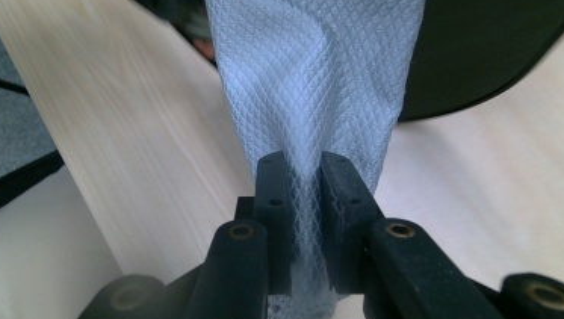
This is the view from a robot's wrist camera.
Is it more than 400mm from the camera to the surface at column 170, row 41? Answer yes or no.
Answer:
no
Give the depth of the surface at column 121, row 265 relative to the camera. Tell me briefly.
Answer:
The surface at column 121, row 265 sits about 229mm away.
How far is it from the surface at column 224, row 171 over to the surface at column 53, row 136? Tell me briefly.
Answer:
Around 137mm.
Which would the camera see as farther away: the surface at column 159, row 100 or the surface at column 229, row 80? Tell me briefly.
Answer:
The surface at column 159, row 100 lies farther out.
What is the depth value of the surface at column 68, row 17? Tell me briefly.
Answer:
Approximately 263mm.
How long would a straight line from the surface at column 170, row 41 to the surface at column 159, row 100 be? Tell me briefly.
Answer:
Looks like 48mm.
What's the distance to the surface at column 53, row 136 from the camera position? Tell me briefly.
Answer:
Somewhere near 246mm.
